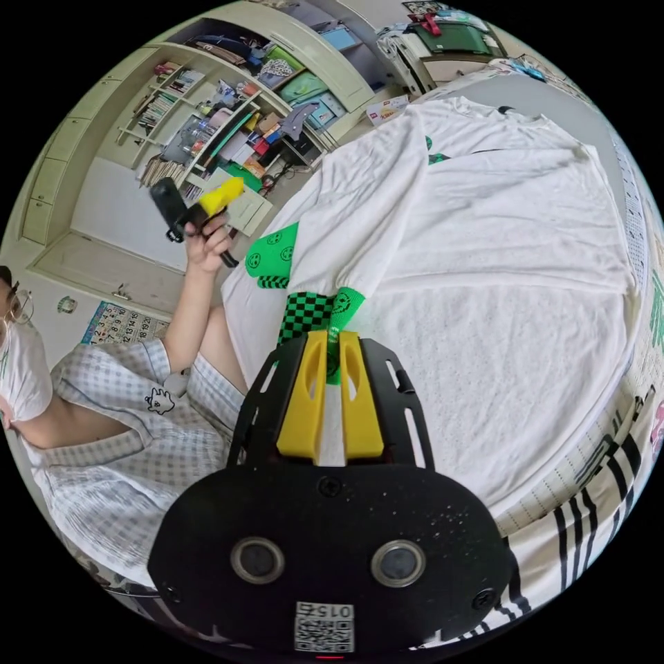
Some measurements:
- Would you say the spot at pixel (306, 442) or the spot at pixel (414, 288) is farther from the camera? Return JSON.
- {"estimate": "spot at pixel (414, 288)"}
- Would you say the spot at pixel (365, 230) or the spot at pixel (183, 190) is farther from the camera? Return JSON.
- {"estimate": "spot at pixel (183, 190)"}
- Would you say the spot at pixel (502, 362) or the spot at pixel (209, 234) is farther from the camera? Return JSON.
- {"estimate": "spot at pixel (209, 234)"}
